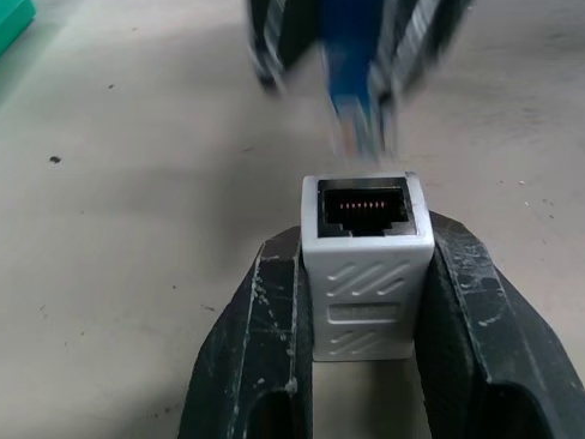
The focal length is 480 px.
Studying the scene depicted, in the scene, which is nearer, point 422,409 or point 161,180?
point 422,409

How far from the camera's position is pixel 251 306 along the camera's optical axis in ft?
0.229

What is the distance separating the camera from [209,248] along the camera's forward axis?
0.109 meters

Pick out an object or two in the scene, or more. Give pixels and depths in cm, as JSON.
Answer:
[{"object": "white coupler", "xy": [365, 264], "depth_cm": 7.6}]

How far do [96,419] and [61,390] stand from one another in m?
0.010

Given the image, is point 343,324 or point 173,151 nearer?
point 343,324

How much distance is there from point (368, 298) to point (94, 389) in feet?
0.178

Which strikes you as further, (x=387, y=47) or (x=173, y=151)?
(x=173, y=151)

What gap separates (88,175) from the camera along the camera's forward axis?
0.433 ft

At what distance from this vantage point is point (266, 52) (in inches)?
2.73

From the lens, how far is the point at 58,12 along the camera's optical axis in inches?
8.35

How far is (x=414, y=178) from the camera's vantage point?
8.4 cm

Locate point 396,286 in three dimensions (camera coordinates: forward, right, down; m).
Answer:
(0.079, 0.017, 0.011)

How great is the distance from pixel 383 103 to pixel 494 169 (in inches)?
2.31

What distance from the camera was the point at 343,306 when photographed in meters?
0.082

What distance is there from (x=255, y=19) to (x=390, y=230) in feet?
0.127

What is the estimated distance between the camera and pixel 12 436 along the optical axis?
87mm

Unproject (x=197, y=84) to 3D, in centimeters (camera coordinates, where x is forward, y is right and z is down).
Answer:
(15.6, -3.1, -4.4)
